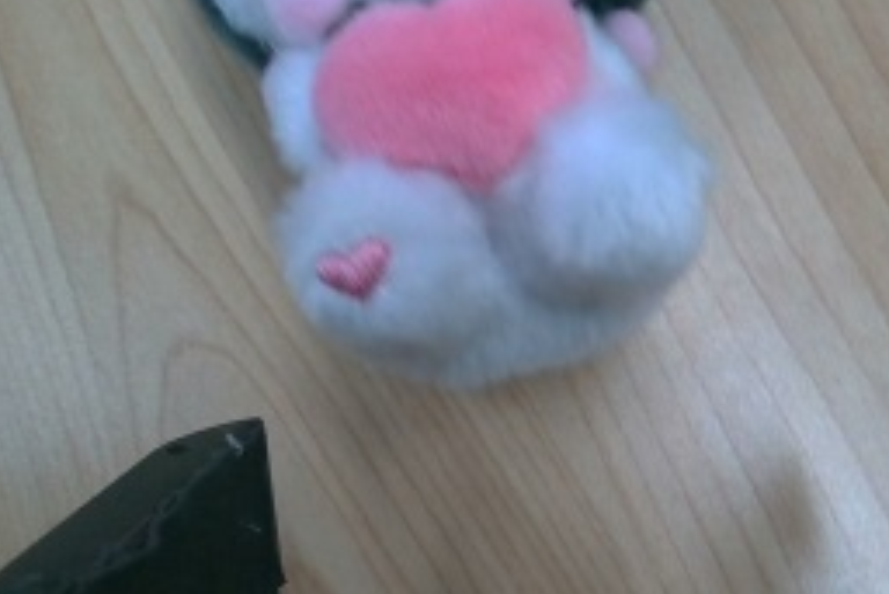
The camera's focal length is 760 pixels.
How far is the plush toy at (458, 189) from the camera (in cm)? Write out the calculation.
Actual span: about 4.7 cm
Opposite edges: (296, 189), (706, 189)
Span in the image = 706 - 296 = 410 px
Depth = focal length * actual span / span in the image = 760 * 4.7 / 410 = 8.7 cm
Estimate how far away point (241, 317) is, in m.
0.131
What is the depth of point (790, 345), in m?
0.131
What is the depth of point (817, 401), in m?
0.130
